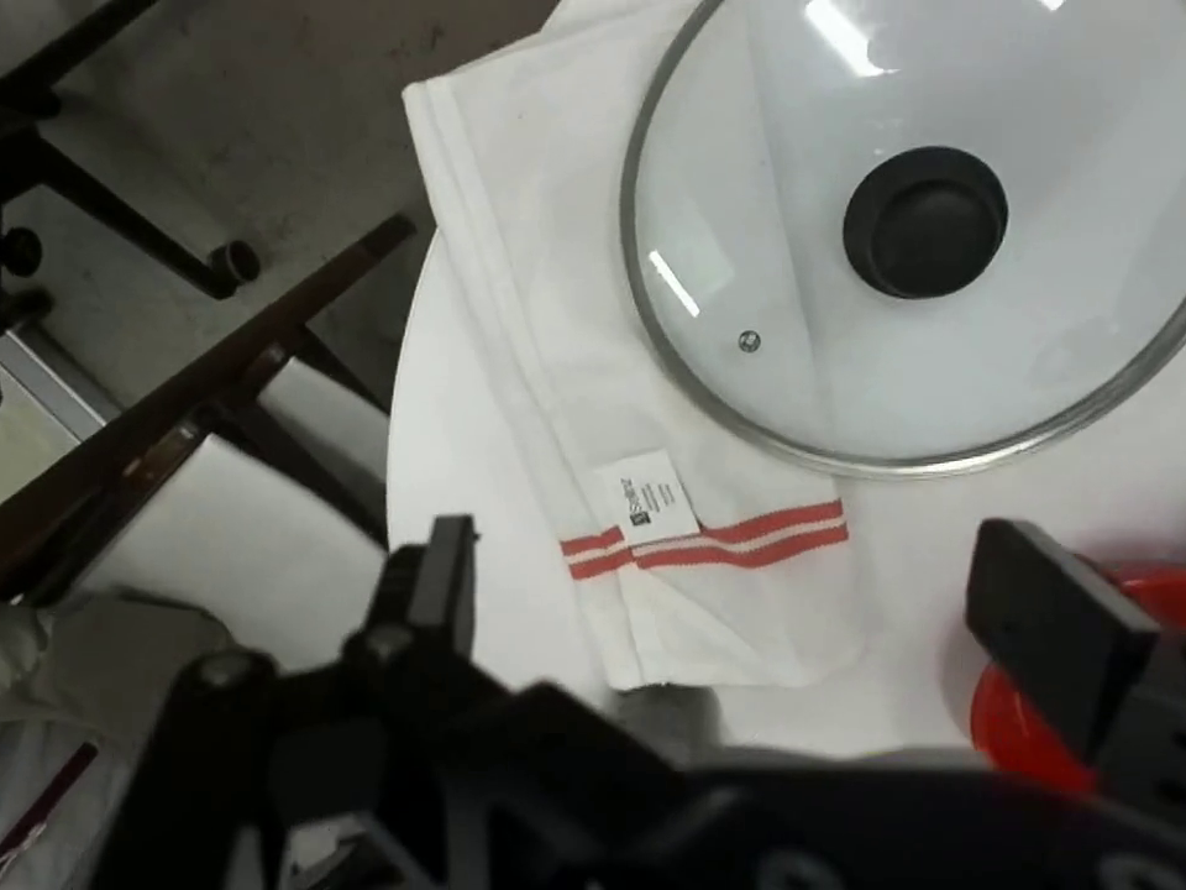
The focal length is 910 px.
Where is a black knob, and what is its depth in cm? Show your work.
Position in the image: (928, 202)
Opposite edges: (845, 223), (1006, 223)
Apparent size = 1006 - 845 = 161 px
Actual size ≈ 5.7 cm
Depth = focal length · actual size / apparent size = 910 · 5.7 / 161 = 32.2 cm
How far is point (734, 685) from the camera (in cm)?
49.2
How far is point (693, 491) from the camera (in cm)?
46.0
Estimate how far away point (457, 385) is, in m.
0.478
